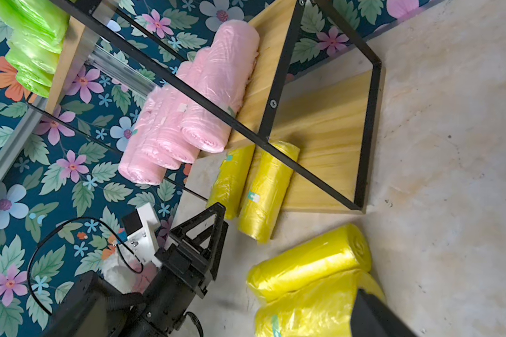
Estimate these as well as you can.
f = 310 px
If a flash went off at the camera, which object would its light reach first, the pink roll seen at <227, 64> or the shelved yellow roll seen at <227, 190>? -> the pink roll
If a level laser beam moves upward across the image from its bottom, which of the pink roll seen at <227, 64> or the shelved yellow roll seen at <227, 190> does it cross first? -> the shelved yellow roll
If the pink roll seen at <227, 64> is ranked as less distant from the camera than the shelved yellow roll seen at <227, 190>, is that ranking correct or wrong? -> correct
